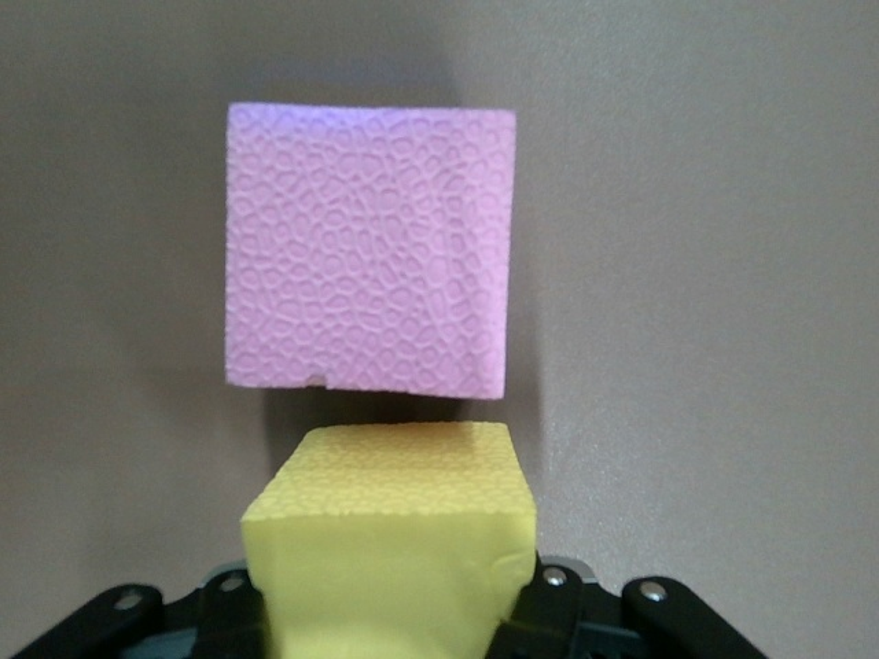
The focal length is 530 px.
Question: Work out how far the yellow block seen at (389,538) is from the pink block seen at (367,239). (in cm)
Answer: around 6.3 centimetres

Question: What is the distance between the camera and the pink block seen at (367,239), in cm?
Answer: around 11.1 centimetres

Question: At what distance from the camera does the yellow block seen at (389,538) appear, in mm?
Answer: around 113 millimetres

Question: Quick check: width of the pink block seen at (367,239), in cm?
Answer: around 5.9 centimetres

